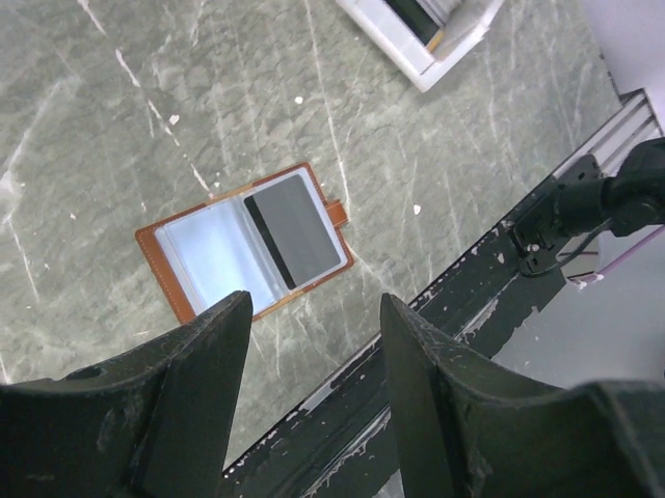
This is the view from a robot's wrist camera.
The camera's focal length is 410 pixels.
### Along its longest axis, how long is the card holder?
16.6 cm.

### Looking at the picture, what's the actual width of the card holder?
10.4 cm.

